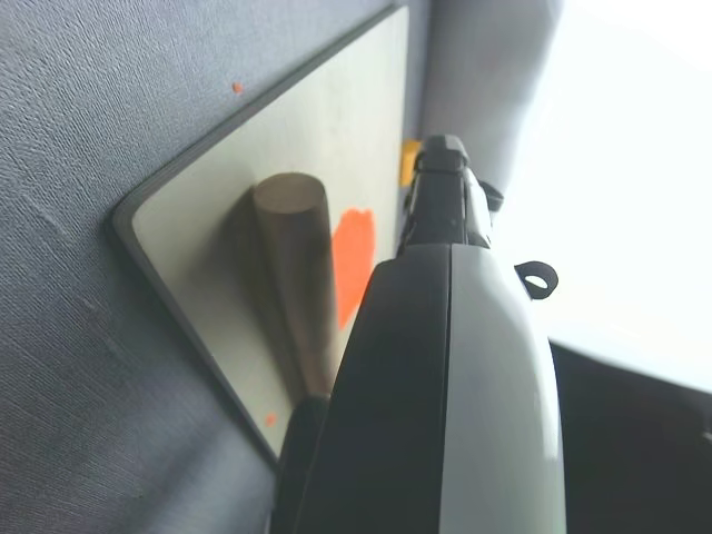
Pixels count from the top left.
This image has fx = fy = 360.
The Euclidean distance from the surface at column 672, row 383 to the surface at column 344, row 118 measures 0.635 m.
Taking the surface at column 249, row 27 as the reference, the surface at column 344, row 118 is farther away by 0.069 m.
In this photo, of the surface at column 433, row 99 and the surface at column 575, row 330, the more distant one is the surface at column 575, row 330.
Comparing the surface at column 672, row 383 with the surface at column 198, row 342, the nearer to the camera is the surface at column 198, row 342.
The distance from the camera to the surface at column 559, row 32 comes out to 0.276 m.
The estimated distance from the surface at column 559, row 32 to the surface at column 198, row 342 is 0.333 m.
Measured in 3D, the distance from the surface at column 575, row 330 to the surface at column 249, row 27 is 0.562 m.
